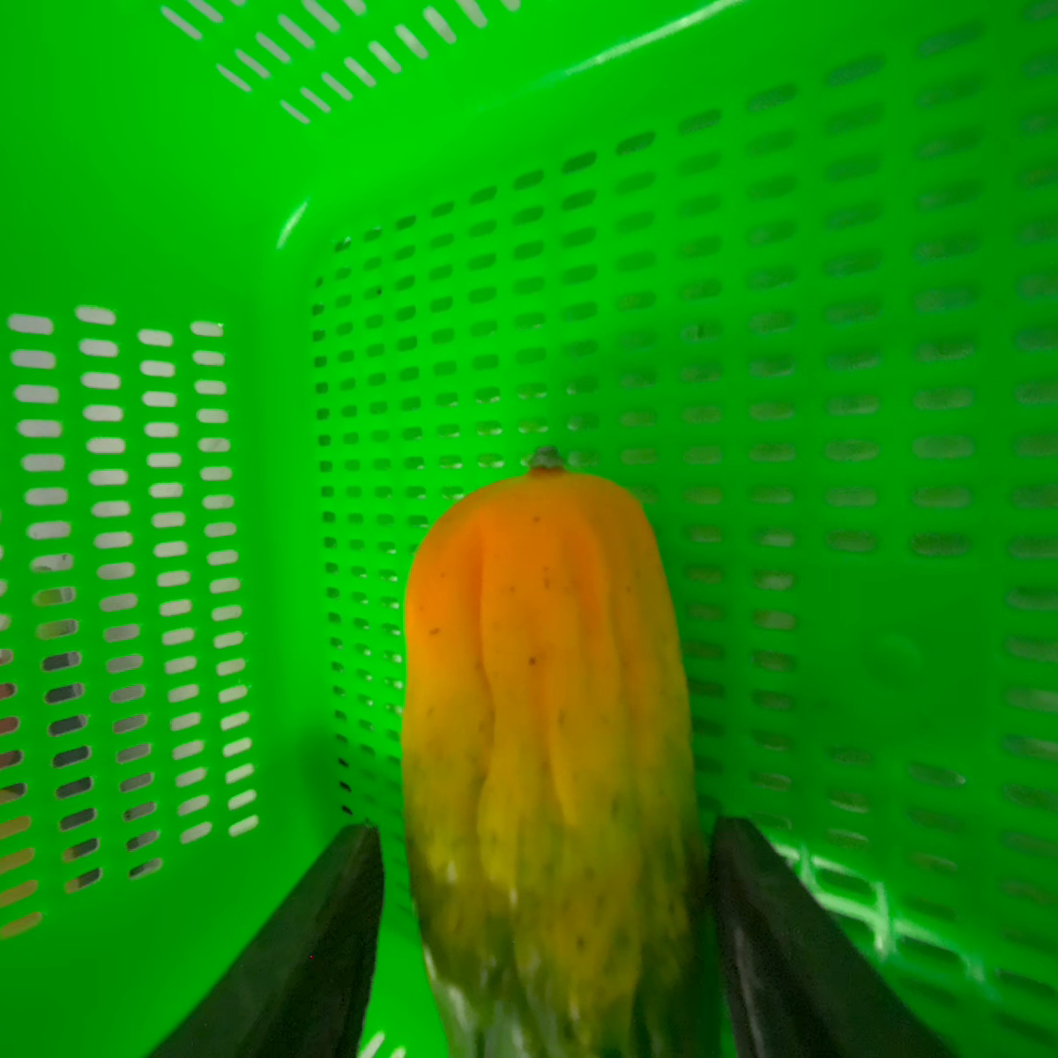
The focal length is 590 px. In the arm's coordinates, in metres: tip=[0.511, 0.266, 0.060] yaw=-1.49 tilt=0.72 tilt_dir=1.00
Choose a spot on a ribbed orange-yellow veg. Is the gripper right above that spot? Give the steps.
Ribbed orange-yellow veg: pixel (546, 687)
Spot straight below the gripper: (532, 849)
Error right in the image ~ 0.007 m
Error up in the image ~ 0.028 m
Image right, in the arm's axes = (cos(yaw), sin(yaw)) = (cos(-1.49), sin(-1.49)) = (0.081, -0.997)
Image up, in the arm's axes = (-sin(yaw), cos(yaw)) = (0.997, 0.081)
Move = error right * image right + error up * image up = 0.007 * (0.081, -0.997) + 0.028 * (0.997, 0.081) = (0.028, -0.005) m
Goal = tip + move = (0.511, 0.266) + (0.028, -0.005) = (0.539, 0.261) m
Length of the move = sqrt(0.028**2 + (-0.005)**2) = 0.028 m
Lined up (within 0.02 m)? 0.028 >= 0.02, so no
